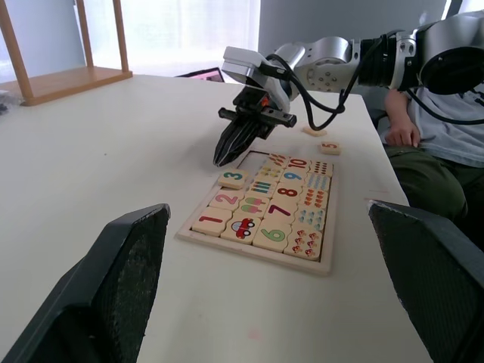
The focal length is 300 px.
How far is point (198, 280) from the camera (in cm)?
21.7
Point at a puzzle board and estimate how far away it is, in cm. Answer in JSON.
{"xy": [277, 219], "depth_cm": 27.9}
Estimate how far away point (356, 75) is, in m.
0.369
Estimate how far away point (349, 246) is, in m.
0.256
